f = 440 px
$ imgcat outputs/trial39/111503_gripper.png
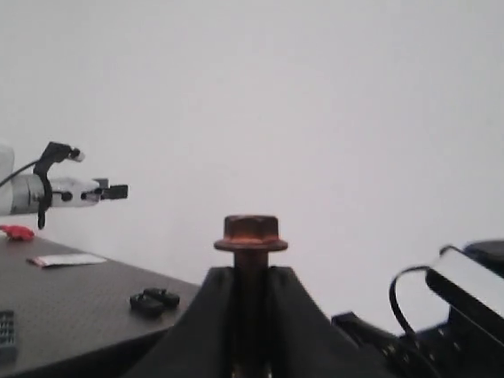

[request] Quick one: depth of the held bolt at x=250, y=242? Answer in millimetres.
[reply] 111 millimeters
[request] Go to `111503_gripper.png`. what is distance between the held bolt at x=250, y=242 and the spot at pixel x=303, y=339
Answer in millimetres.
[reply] 34 millimeters
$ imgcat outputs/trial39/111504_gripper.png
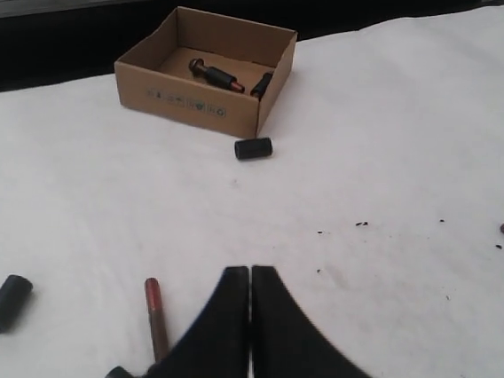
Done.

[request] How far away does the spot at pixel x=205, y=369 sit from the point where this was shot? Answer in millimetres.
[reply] 71 millimeters
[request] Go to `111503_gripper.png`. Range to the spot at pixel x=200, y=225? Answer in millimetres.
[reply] 1124 millimeters
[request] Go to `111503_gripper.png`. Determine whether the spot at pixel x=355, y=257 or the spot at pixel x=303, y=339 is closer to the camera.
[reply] The spot at pixel x=303, y=339
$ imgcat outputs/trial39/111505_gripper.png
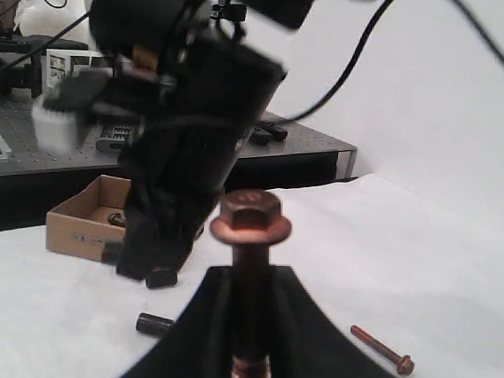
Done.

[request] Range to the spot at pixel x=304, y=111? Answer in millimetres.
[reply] 1100 millimeters
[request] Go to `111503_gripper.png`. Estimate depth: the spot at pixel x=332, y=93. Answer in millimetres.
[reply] 904 millimeters
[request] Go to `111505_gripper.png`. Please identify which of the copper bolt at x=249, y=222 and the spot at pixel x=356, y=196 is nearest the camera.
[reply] The copper bolt at x=249, y=222
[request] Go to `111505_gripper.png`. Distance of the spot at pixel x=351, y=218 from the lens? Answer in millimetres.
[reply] 741 millimeters
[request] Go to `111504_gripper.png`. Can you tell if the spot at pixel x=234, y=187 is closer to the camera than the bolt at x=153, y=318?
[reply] No
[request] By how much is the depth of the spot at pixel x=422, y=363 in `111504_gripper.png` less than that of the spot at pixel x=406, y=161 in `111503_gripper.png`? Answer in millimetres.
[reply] 539 millimeters
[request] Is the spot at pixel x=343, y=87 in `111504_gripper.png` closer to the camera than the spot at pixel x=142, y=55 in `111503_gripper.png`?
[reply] Yes
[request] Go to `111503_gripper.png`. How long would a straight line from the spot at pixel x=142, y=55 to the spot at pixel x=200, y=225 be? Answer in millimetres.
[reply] 505 millimeters
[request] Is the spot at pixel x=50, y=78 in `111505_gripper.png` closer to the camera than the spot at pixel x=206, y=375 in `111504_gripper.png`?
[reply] No
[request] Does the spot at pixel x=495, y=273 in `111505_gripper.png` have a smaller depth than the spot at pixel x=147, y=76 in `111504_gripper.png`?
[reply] No
